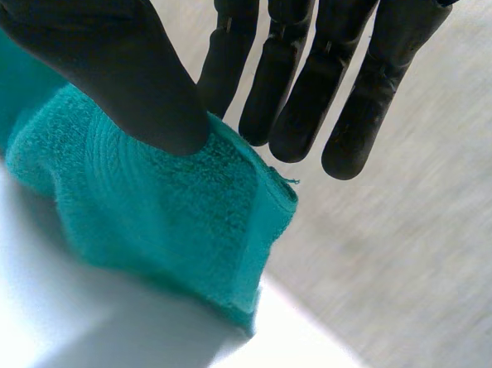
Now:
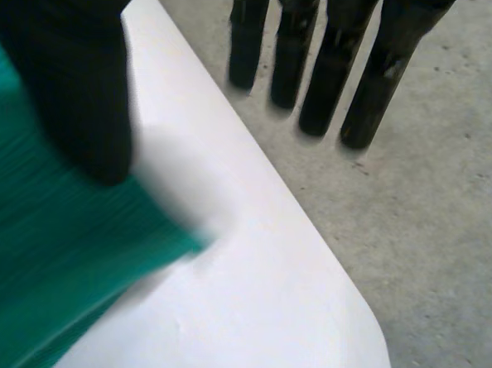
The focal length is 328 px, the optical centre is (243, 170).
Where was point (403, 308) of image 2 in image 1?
out of view
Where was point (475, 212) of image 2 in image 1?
[444, 291]
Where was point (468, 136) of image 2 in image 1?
[414, 232]
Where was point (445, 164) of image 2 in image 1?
[406, 258]
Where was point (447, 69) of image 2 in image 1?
[381, 188]
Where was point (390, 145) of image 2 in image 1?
[360, 252]
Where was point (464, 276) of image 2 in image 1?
[458, 349]
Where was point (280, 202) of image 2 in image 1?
[286, 322]
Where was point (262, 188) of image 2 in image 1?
[269, 316]
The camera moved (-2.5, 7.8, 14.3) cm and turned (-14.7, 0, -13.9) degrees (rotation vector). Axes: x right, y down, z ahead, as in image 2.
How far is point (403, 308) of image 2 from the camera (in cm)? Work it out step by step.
Match in image 1: out of view, so can't triangulate
Estimated depth ≈ 50.4 cm
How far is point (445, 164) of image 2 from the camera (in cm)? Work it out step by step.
Match in image 1: (406, 258)
Lens distortion: small
Without the rotation = (406, 258) rotated by (14.7, 0, 13.9) degrees = (383, 207)
Parallax in x = 383 - 445 = -62 px
Pixels from centre = 383 - 243 = 140 px
Depth = (focal length × move right - pixels from centre × move ahead) / parallax = (328 × (-2.5) - 140 × 14.3) / (-62) = (-820 - 2002) / (-62) = -2822 / (-62) = 45.5 cm
